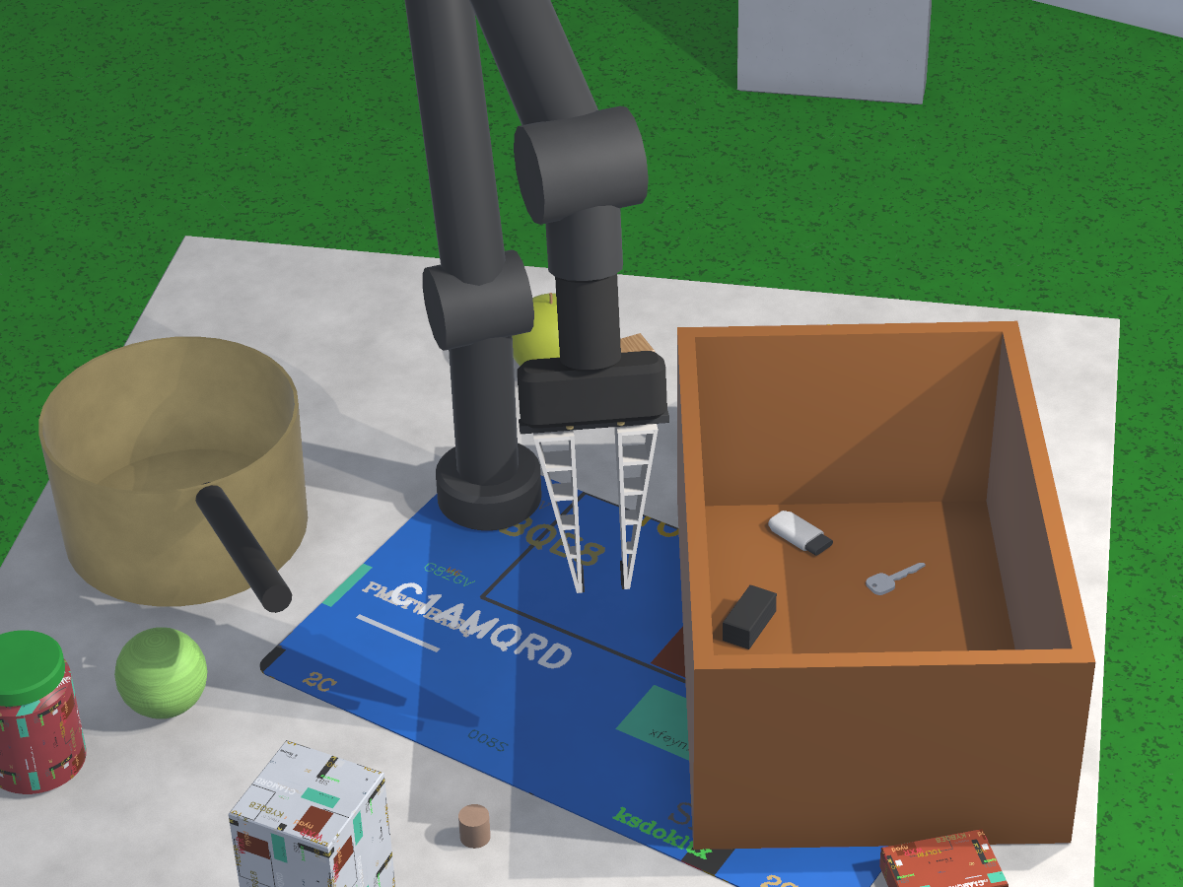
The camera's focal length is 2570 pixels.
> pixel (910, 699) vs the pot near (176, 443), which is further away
The pot near (176, 443) is deeper.
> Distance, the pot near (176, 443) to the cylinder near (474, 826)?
Straight line: 0.52 m.
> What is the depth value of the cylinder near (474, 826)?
Roughly 1.77 m from the viewpoint.
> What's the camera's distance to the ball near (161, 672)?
Somewhere near 1.85 m.
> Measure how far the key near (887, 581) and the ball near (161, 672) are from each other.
It's about 0.56 m.
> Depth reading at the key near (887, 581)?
Around 1.98 m.
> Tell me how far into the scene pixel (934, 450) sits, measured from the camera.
It's 2.03 m away.
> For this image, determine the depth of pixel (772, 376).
Pixel (772, 376) sits about 1.98 m away.
